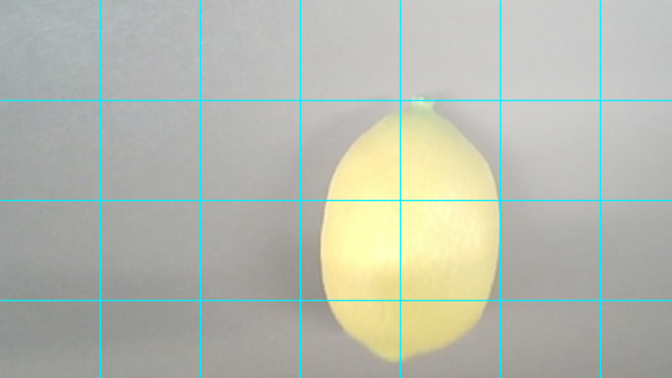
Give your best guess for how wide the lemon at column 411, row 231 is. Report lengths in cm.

Probably around 6.1 cm.

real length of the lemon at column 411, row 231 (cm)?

9.1 cm or so.

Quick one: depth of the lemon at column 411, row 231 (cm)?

Depth: 24.0 cm.

